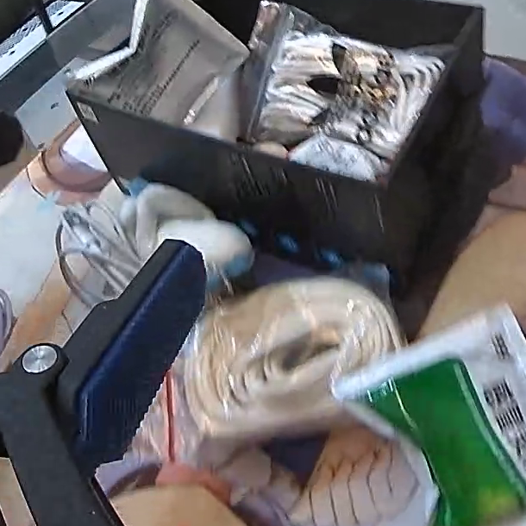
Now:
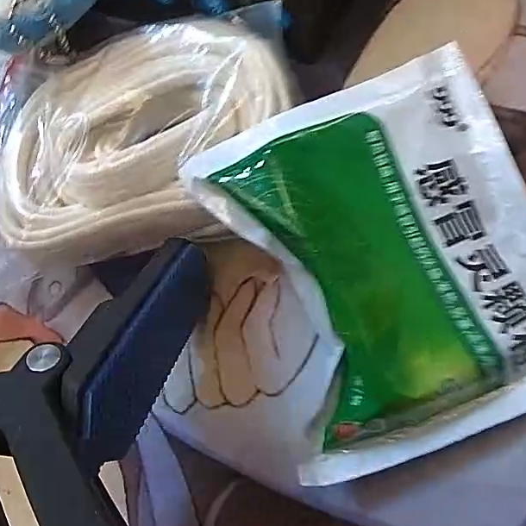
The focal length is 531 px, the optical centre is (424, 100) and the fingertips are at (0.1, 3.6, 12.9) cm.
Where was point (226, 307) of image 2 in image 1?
[355, 466]
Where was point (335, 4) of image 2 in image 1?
[418, 252]
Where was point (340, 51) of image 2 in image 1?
[421, 288]
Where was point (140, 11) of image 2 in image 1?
[269, 249]
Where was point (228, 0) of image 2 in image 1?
[344, 258]
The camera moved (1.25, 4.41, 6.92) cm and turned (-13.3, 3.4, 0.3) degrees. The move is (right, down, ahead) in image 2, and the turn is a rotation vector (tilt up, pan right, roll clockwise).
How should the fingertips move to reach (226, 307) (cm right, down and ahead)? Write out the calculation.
Same point in image 1: (355, 466)
Lens distortion: large, but it mostly cancels out here
Without the rotation = (355, 466) rotated by (13.3, -3.4, -0.3) degrees = (334, 309)
Shift in x = 334 - 226 = 108 px
Pixels from centre = 334 - 424 = -90 px
Depth = (focal length * move right - pixels from centre * move ahead) / shift = (531 * 1.25 - (-90) * 6.92) / 108 = (663.75 - (-622.8)) / 108 = 1286.55 / 108 = 11.9 cm
Right of the camera ~ -5.0 cm
Down from the camera ~ 5.2 cm
Offset = (right, down, depth) - fingertips = (-5.0, 5.2, 11.9) - (0.1, 3.6, 12.9) = (-5.1, 1.6, -1.0) cm
Between the fingers? no
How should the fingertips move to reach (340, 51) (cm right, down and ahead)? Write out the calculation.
Same point in image 1: (421, 288)
Lens distortion: too large to triangulate
Depth ~ 15.9 cm
Right of the camera = (x - centre x) * depth / focal length = (340 - 424) * 15.9 / 531 = -2.5 cm
Down from the camera = (y - centre y) * depth / focal length = (51 - 100) * 15.9 / 531 = -1.5 cm
Offset = (right, down, depth) - fingertips = (-2.5, -1.5, 15.9) - (0.1, 3.6, 12.9) = (-2.6, -5.1, 3.0) cm
Between the fingers? no
